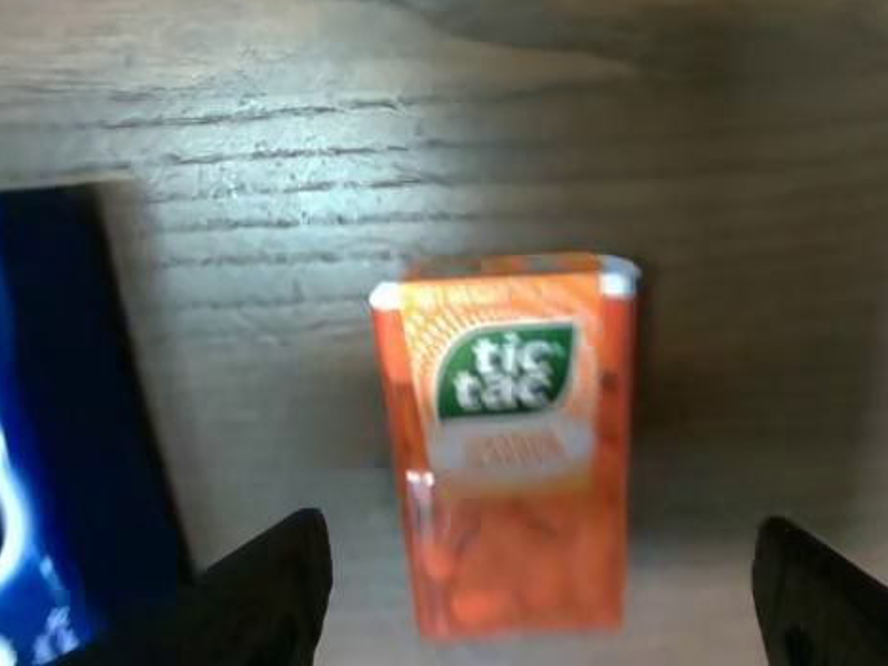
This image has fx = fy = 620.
my fingertips and the orange candy box at (x=510, y=438), less than 0.8 cm apart? (Y/N)
N
my fingertips and the blue candy bar at (x=12, y=438), less than 6 cm apart? (Y/N)
N
